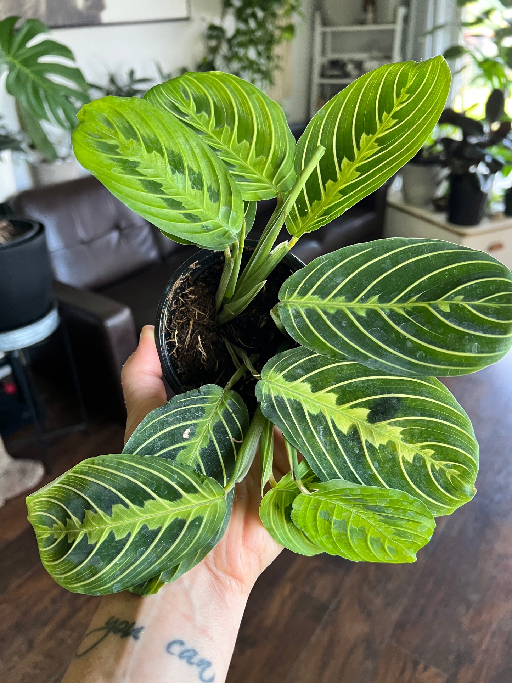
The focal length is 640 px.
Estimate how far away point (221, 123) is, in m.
0.934
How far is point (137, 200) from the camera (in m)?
0.867
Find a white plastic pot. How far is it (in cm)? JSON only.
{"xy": [54, 171], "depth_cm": 248.6}
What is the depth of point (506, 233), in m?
2.951
